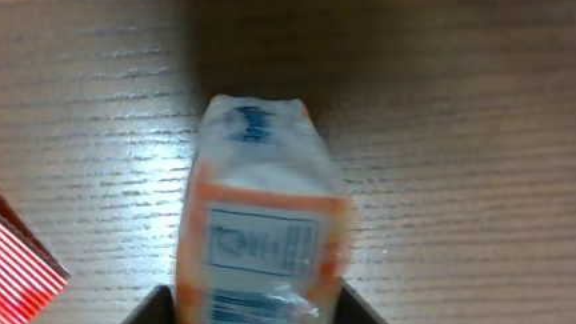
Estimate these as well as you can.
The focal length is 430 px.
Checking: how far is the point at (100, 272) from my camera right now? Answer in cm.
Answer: 12.9
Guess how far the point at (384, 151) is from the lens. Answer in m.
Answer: 0.119
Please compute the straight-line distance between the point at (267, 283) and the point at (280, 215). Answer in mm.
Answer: 12
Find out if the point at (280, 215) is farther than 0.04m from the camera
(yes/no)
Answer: Yes.
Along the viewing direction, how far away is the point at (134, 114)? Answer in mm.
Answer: 111
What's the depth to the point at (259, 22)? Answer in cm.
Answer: 10.4
